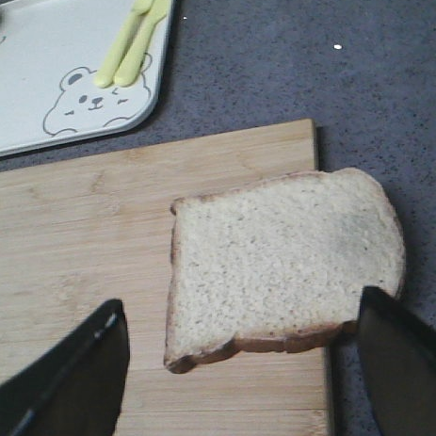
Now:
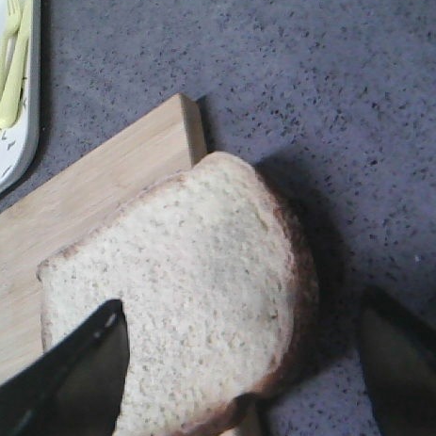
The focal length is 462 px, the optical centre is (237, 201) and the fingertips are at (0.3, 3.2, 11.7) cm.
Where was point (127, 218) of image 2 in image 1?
[267, 189]
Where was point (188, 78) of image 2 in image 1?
[309, 110]
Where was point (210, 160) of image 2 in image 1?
[348, 171]
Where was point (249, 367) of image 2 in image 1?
[357, 306]
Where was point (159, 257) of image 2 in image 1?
[293, 222]
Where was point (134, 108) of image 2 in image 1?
[254, 114]
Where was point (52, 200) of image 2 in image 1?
[174, 157]
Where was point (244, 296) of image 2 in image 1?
[361, 263]
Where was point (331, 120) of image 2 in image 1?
[423, 176]
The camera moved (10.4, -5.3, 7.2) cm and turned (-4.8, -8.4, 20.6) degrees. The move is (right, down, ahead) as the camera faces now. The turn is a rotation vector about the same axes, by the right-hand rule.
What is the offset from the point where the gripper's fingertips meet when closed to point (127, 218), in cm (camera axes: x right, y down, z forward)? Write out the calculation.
Match in image 1: (267, 189)
Lens distortion: small
With the camera's turn undone = (267, 189) rotated by (4.8, 8.4, -20.6) degrees = (322, 128)
Parallax in x = 322 − 127 = 195 px
Pixels from centre = 322 − 237 = 85 px
Depth = (focal length × move right − pixels from centre × move ahead) / parallax = (462 × 10.4 − 85 × 7.2) / 195 = (4804.8 − 612) / 195 = 4192.8 / 195 = 21.5 cm
Right of the camera = (x − centre x) × depth / focal length = (127 − 237) × 21.5 / 462 = -5.1 cm
Down from the camera = (y − centre y) × depth / focal length = (218 − 201) × 21.5 / 462 = 0.8 cm
From the fingertips = (right, down, depth) − fingertips = (-5.1, 0.8, 21.5) − (0.3, 3.2, 11.7) = (-5.4, -2.4, 9.8) cm
Between the fingers? no
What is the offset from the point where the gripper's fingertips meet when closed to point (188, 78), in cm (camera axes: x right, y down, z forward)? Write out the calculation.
Match in image 1: (309, 110)
Lens distortion: small
With the camera's turn undone = (309, 110) rotated by (4.8, 8.4, -20.6) degrees = (335, 33)
Parallax in x = 335 − 188 = 147 px
Pixels from centre = 335 − 237 = 98 px
Depth = (focal length × move right − pixels from centre × move ahead) / parallax = (462 × 10.4 − 98 × 7.2) / 147 = (4804.8 − 705.6) / 147 = 4099.2 / 147 = 27.9 cm
Right of the camera = (x − centre x) × depth / focal length = (188 − 237) × 27.9 / 462 = -3.0 cm
Down from the camera = (y − centre y) × depth / focal length = (78 − 201) × 27.9 / 462 = -7.4 cm
From the fingertips = (right, down, depth) − fingertips = (-3.0, -7.4, 27.9) − (0.3, 3.2, 11.7) = (-3.3, -10.6, 16.2) cm
Between the fingers? no
